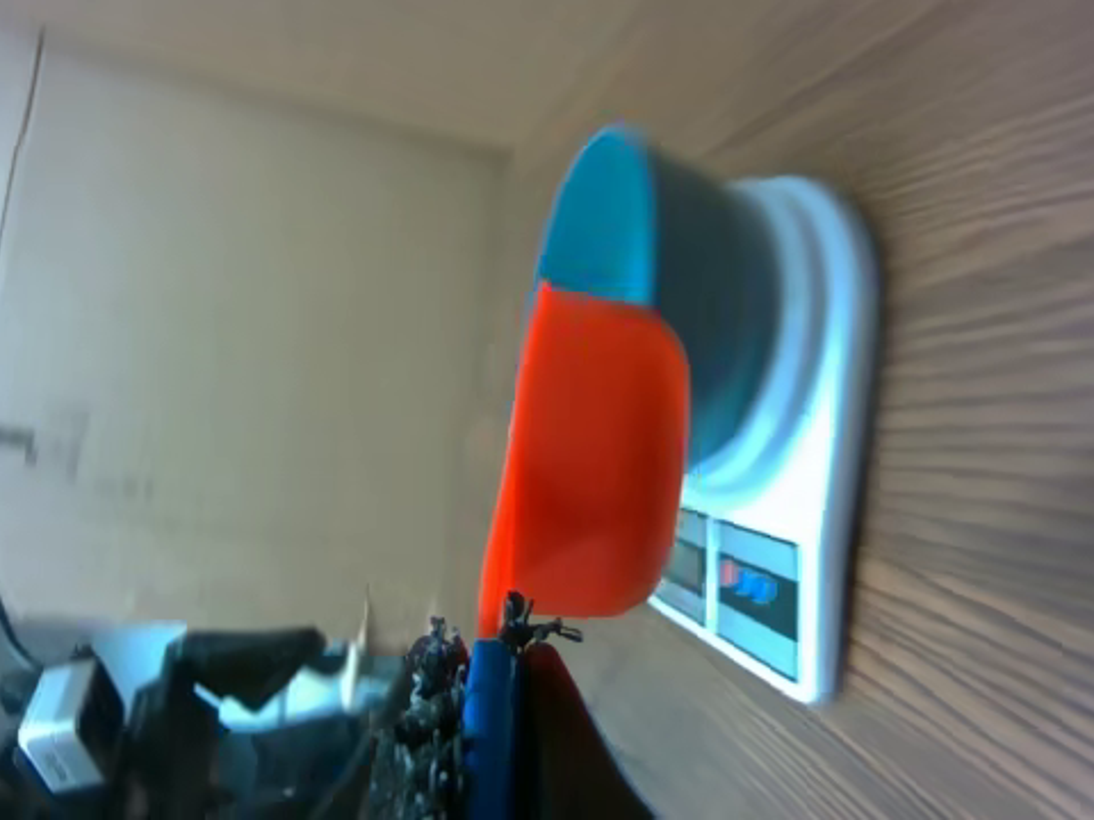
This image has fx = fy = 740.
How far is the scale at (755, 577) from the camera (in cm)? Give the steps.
Real span ≈ 21.3 cm
Opposite edges: (740, 663), (809, 181)
Span in pixels = √((809 - 740)² + (663 - 181)²) = 487 px
Depth = focal length × real span / span in pixels = 740 × 21.3 / 487 = 32.4 cm
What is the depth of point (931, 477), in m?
0.259
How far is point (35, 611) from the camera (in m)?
1.002
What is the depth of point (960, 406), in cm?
25.1
